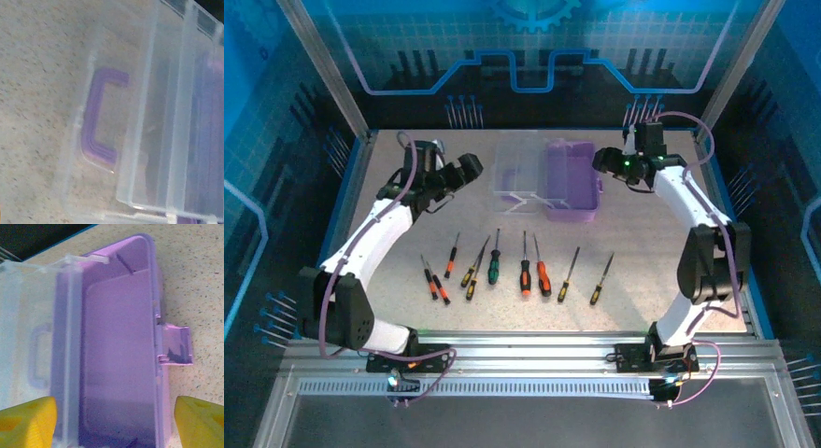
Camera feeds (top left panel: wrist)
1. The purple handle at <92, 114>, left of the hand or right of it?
The purple handle at <92, 114>? left.
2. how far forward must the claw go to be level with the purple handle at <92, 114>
I'd say 0.226 m.
